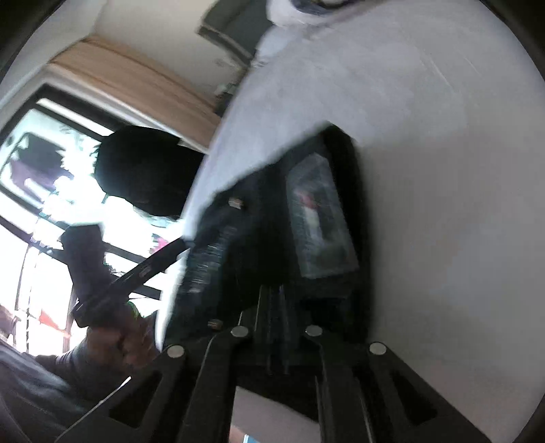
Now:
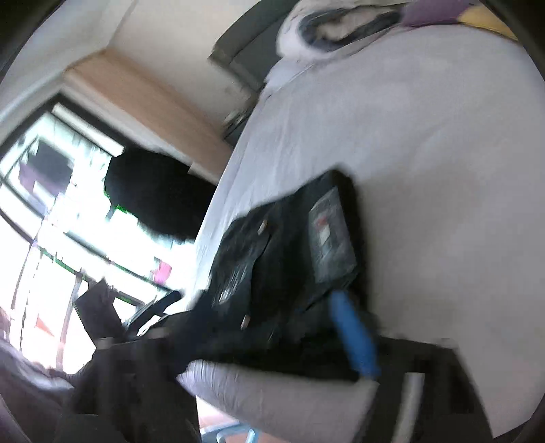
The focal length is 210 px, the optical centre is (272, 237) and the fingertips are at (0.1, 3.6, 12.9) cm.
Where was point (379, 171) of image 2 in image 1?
[382, 137]
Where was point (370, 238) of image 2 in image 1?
[372, 219]
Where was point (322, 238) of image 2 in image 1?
[306, 216]
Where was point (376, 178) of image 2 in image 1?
[378, 141]
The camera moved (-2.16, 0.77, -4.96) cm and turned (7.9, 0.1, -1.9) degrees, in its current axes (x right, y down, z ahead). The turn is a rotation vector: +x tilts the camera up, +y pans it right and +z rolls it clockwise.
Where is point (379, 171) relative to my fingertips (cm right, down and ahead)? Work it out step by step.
Same point in image 1: (382, 137)
Lens distortion: too large to triangulate
Depth by eye ≈ 25.4 cm
Right of the camera ≈ 14.8 cm
Down from the camera ≈ -9.2 cm
Offset = (right, down, depth) − fingertips = (14.8, -9.2, 25.4) − (0.1, 3.6, 12.9) = (14.7, -12.8, 12.5) cm
Would closing now pinch that exact spot? no
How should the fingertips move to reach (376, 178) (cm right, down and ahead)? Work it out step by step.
Same point in image 1: (378, 141)
Lens distortion: too large to triangulate
Depth by eye ≈ 25.2 cm
Right of the camera ≈ 14.0 cm
Down from the camera ≈ -8.0 cm
Offset = (right, down, depth) − fingertips = (14.0, -8.0, 25.2) − (0.1, 3.6, 12.9) = (13.9, -11.6, 12.3) cm
Would closing now pinch that exact spot? no
